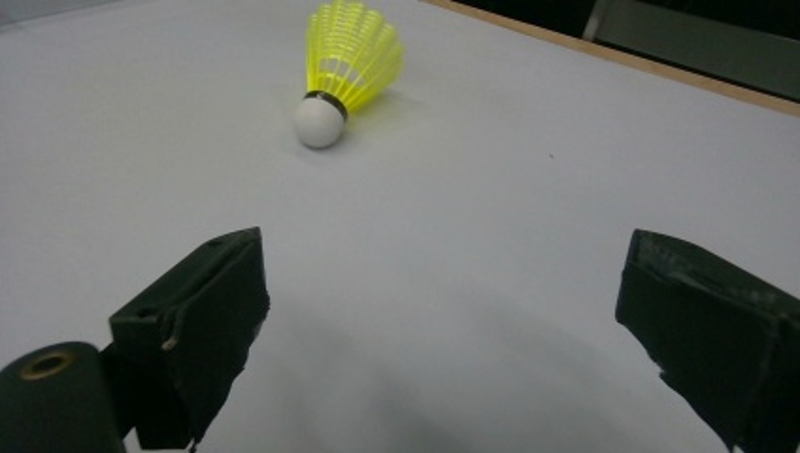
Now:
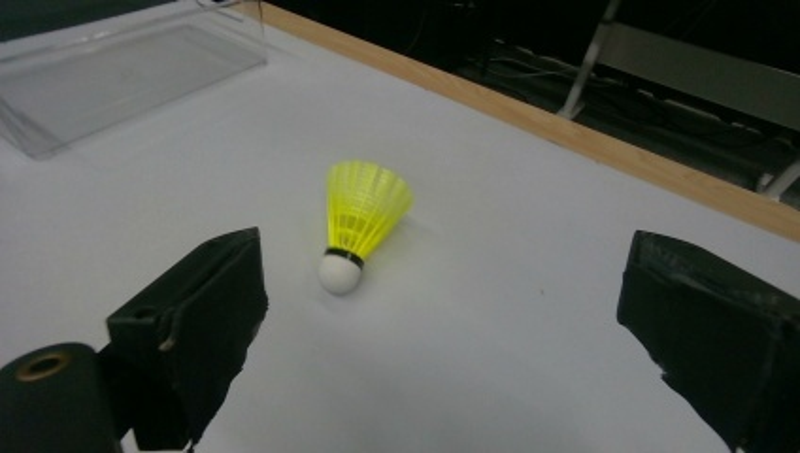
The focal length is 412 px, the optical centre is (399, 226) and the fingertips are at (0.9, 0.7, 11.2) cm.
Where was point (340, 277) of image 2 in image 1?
[320, 122]
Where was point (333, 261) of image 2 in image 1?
[312, 103]
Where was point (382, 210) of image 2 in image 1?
[367, 55]
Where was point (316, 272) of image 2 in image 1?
[293, 125]
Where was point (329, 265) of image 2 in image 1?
[307, 107]
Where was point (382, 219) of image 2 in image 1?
[367, 66]
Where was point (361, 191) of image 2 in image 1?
[343, 31]
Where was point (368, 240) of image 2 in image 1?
[352, 89]
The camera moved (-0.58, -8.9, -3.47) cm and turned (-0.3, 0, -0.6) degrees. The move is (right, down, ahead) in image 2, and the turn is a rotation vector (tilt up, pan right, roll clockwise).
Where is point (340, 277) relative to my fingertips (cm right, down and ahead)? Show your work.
Match in image 1: (320, 122)
Lens distortion: small
Corrected for the turn = (320, 122) rotated by (0.3, 0, 0.6) degrees = (321, 119)
Disparity in y = 119 − 277 = -158 px
Pixels from centre = 119 − 226 = -107 px
Depth = (focal length × move down − pixels from centre × move ahead) / disparity = (412 × (-8.9) − (-107) × (-3.47)) / (-158) = (-3666.8 − 371.29) / (-158) = -4038.09 / (-158) = 25.6 cm
Right of the camera = (x − centre x) × depth / focal length = (340 − 399) × 25.6 / 412 = -3.7 cm
Down from the camera = (y − centre y) × depth / focal length = (277 − 226) × 25.6 / 412 = 3.2 cm
Offset = (right, down, depth) − fingertips = (-3.7, 3.2, 25.6) − (0.9, 0.7, 11.2) = (-4.6, 2.5, 14.4) cm
Would the fingertips close on that exact spot? no
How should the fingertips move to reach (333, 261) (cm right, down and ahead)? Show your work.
Match in image 1: (312, 103)
Lens distortion: small
Corrected for the turn = (312, 103) rotated by (0.3, 0, 0.6) degrees = (313, 100)
Disparity in y = 100 − 261 = -161 px
Pixels from centre = 100 − 226 = -126 px
Depth = (focal length × move down − pixels from centre × move ahead) / disparity = (412 × (-8.9) − (-126) × (-3.47)) / (-161) = (-3666.8 − 437.22) / (-161) = -4104.02 / (-161) = 25.5 cm
Right of the camera = (x − centre x) × depth / focal length = (333 − 399) × 25.5 / 412 = -4.1 cm
Down from the camera = (y − centre y) × depth / focal length = (261 − 226) × 25.5 / 412 = 2.2 cm
Offset = (right, down, depth) − fingertips = (-4.1, 2.2, 25.5) − (0.9, 0.7, 11.2) = (-5.0, 1.5, 14.3) cm
Would the fingertips close on that exact spot? no
